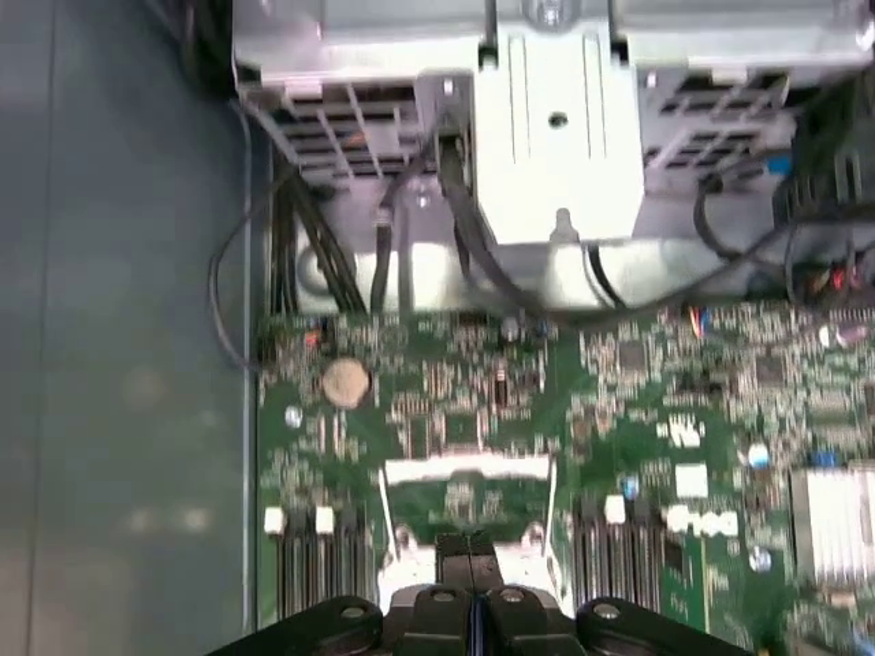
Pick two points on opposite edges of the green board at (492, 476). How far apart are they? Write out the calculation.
Real span: about 22.5 cm
Edges: (259, 476), (789, 476)
Apparent span = 789 - 259 = 530 px
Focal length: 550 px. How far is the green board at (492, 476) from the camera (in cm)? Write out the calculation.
Distance from the camera = focal length * real span / apparent span = 550 * 22.5 / 530 = 23.3 cm
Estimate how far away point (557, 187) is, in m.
0.156
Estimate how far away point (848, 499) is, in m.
0.216
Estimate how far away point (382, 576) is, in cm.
22.5
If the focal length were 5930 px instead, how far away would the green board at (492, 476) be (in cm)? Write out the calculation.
Distance from the camera = focal length * real span / apparent span = 5930 * 22.5 / 530 = 251.7 cm
